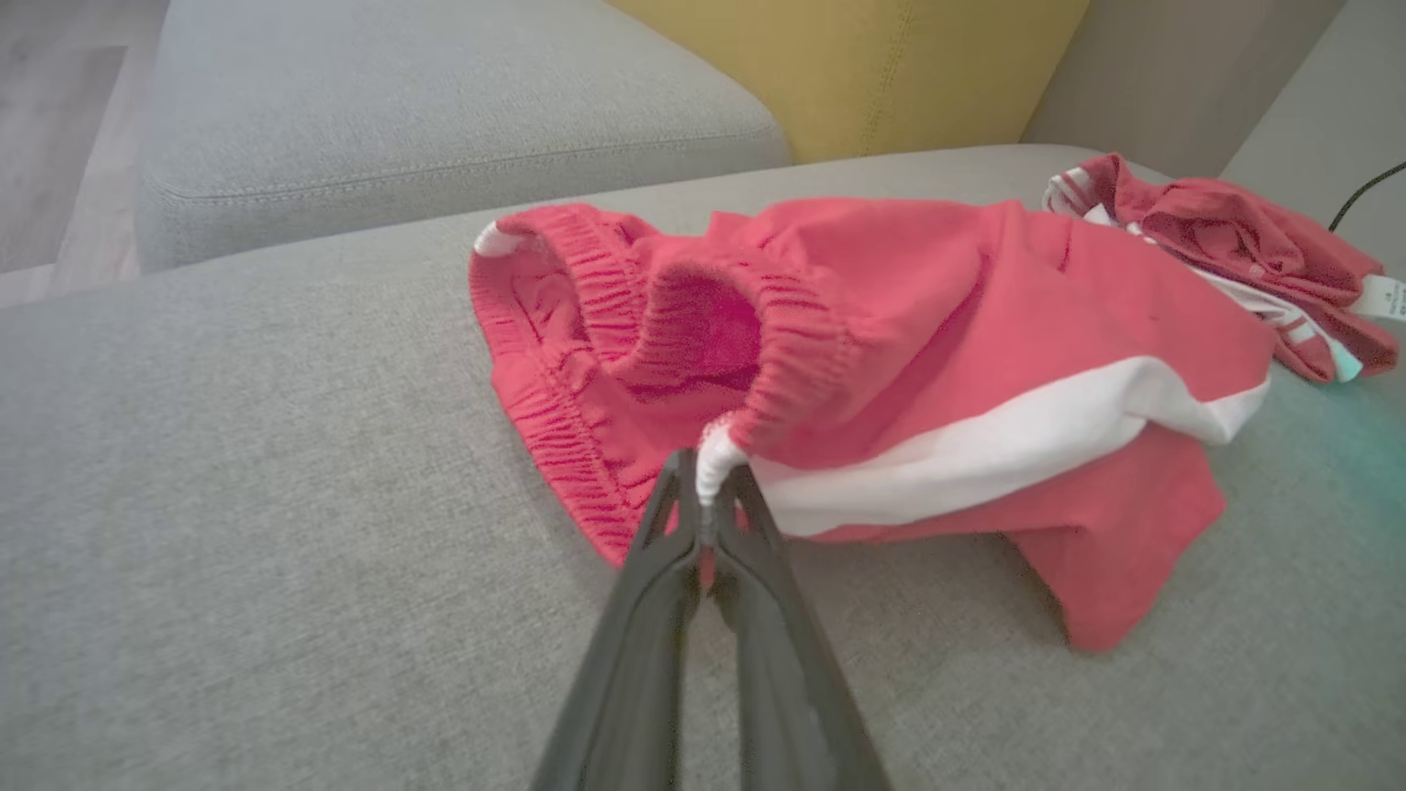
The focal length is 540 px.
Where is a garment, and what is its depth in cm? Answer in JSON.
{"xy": [944, 318], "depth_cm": 13.9}
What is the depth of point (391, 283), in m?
0.217
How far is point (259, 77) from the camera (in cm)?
39.2
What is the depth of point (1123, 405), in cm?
12.4
